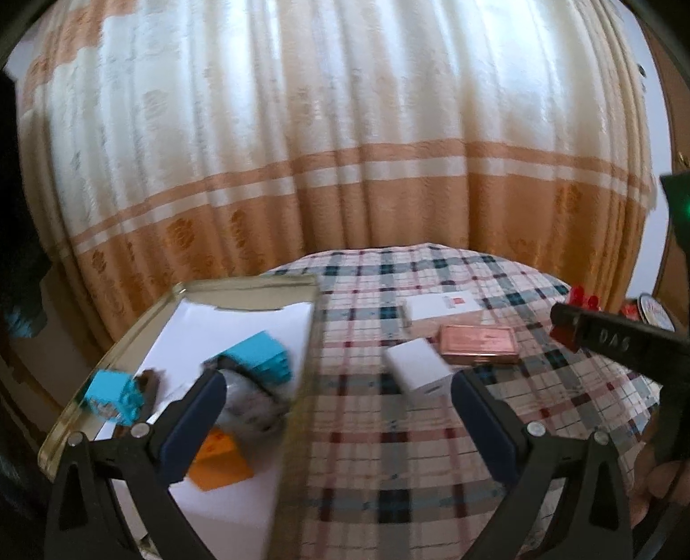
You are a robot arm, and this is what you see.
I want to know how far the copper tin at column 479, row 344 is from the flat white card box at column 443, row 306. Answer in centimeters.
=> 5.7 cm
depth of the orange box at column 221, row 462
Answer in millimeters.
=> 116 mm
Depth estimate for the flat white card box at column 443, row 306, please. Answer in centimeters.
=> 26.1 cm
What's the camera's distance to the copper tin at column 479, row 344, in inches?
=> 8.5 in
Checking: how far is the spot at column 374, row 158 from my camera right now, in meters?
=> 0.436 m
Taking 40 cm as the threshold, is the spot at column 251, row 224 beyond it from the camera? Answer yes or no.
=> Yes
